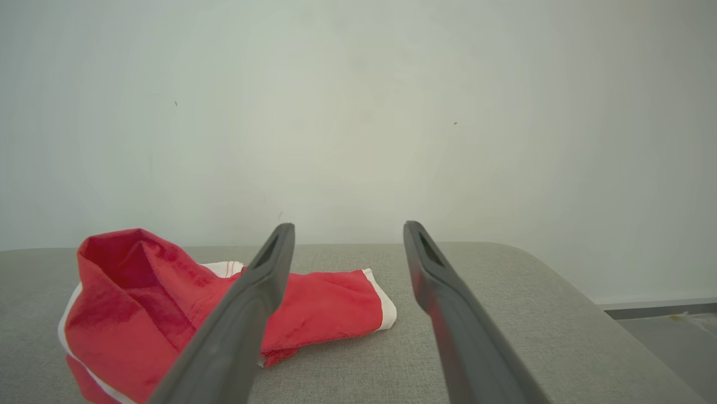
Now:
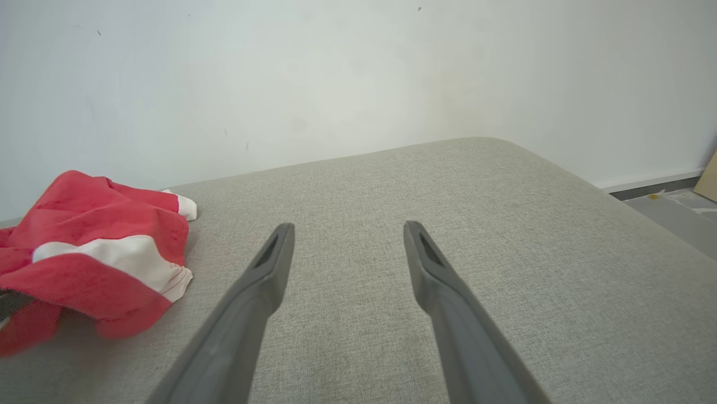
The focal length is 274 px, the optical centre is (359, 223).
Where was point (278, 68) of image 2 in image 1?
[324, 155]
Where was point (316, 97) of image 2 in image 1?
[353, 183]
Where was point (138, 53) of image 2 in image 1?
[207, 126]
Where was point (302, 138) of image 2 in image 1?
[334, 216]
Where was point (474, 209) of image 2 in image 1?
hidden
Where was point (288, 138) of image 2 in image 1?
[320, 214]
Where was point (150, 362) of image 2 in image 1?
out of view
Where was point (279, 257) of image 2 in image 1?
on the gripper
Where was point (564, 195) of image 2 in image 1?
[584, 335]
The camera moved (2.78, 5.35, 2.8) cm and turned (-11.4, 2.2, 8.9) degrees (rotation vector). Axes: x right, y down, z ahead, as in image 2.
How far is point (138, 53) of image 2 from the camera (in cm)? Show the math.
Same point in image 1: (207, 126)
Lens distortion: too large to triangulate
Depth ≈ 48.1 cm
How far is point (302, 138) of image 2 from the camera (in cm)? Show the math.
Same point in image 1: (334, 216)
Lens distortion: small
With the camera's turn undone = (334, 216) rotated by (11.4, -2.2, -8.9) degrees = (318, 165)
Disparity in y = 165 - 138 = 27 px
Pixels from centre = 165 - 223 = -58 px
Depth = (focal length · move down - pixels from centre · move ahead) / disparity = (274 · 5.35 - (-58) · 2.8) / 27 = (1465.9 - (-162.4)) / 27 = 1628.3 / 27 = 60.3 cm
